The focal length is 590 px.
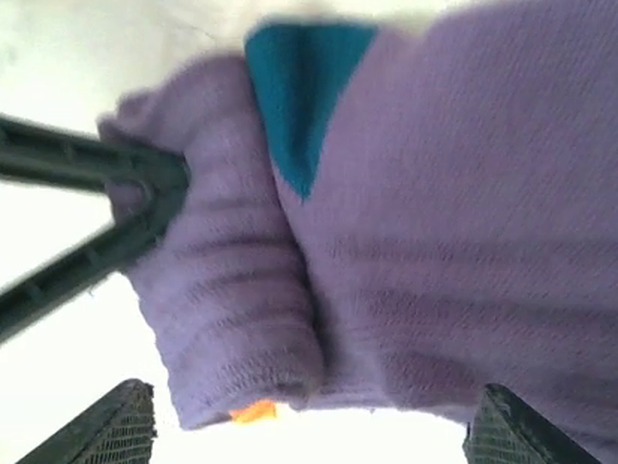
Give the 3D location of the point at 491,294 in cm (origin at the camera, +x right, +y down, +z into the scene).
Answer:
(3.4, 1.2, 11.1)

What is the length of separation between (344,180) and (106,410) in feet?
0.22

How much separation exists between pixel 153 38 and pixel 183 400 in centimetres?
12.8

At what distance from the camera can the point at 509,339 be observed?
0.357 ft

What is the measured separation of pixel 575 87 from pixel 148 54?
6.19 inches

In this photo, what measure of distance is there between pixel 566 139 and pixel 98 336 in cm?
20.9

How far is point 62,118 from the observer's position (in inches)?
10.25

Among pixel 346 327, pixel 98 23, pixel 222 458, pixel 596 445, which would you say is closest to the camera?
pixel 596 445

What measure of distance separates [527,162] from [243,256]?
67 millimetres

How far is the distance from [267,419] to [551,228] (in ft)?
0.35

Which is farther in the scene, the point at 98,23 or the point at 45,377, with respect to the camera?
the point at 45,377

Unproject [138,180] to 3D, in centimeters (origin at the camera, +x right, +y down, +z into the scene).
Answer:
(-4.3, -1.3, 14.7)

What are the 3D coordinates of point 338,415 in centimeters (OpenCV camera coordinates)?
(0.8, 4.8, 15.5)

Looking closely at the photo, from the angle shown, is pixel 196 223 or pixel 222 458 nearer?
pixel 196 223

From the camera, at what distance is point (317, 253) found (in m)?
0.14

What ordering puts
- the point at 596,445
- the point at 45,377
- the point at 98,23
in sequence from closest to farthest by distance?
the point at 596,445, the point at 98,23, the point at 45,377

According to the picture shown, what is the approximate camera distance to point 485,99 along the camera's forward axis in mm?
102

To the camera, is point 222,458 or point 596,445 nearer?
point 596,445

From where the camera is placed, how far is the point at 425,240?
0.389 ft

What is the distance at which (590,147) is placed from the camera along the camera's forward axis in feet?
0.31

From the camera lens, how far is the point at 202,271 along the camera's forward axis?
0.454ft

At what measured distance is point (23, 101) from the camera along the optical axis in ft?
0.95

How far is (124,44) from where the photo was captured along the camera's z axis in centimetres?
21.9
